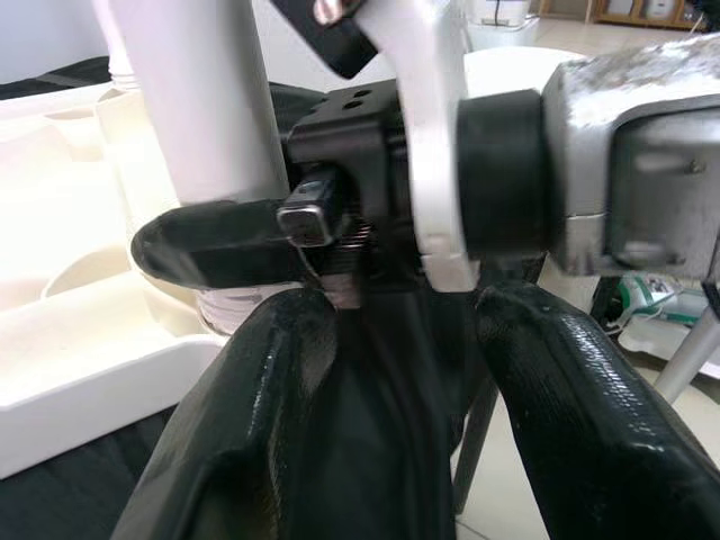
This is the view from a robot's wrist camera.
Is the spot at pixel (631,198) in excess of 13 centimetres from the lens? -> nope
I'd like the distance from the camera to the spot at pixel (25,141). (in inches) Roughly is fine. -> Its depth is about 11 inches.
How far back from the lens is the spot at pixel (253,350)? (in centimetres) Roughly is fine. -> I'd estimate 7 centimetres.
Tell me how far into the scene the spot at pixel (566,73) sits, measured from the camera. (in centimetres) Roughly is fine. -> About 9 centimetres from the camera.
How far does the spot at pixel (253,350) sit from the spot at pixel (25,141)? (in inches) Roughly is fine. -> They're about 12 inches apart.
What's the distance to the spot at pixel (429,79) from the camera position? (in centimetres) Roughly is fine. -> I'd say 9 centimetres.
